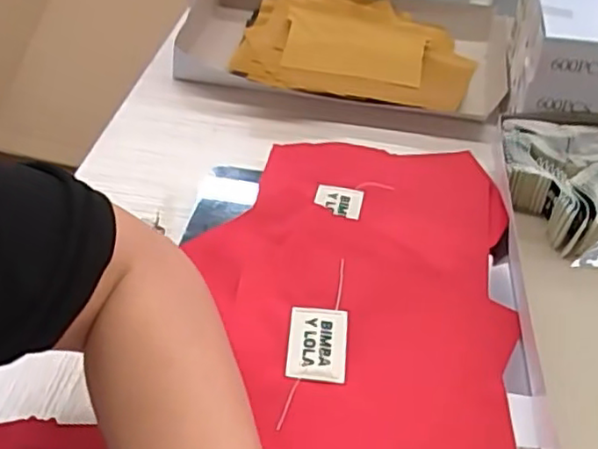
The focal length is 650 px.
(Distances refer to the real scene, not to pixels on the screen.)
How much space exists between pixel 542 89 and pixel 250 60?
283 millimetres

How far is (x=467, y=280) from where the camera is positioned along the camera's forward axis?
44.8cm

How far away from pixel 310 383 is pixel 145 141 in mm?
298

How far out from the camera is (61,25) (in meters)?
0.928

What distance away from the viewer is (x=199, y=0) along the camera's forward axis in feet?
2.470

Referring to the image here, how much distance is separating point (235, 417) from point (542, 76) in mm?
392

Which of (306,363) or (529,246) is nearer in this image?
(306,363)

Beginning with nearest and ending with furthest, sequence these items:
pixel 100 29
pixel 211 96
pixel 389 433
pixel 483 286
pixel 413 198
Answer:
1. pixel 389 433
2. pixel 483 286
3. pixel 413 198
4. pixel 211 96
5. pixel 100 29

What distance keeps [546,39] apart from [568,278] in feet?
0.620

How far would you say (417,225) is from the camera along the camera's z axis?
483 millimetres

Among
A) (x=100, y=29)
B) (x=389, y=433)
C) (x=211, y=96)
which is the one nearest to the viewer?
(x=389, y=433)

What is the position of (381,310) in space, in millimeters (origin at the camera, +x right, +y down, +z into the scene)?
(55, 57, 430)

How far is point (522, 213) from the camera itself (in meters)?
0.505

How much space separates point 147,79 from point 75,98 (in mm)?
409

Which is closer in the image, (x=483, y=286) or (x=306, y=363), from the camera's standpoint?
(x=306, y=363)

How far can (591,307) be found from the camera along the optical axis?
43.9 centimetres

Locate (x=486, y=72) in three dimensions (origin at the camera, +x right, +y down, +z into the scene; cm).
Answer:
(19.8, -16.0, 68.9)

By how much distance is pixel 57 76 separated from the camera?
98.1cm

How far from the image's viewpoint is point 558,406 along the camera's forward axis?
0.377 m

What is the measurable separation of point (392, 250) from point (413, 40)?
32.0 cm

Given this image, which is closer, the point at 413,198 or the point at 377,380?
the point at 377,380

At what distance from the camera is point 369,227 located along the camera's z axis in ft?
1.554

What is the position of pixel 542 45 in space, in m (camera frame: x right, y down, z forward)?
(0.193, -0.142, 0.518)
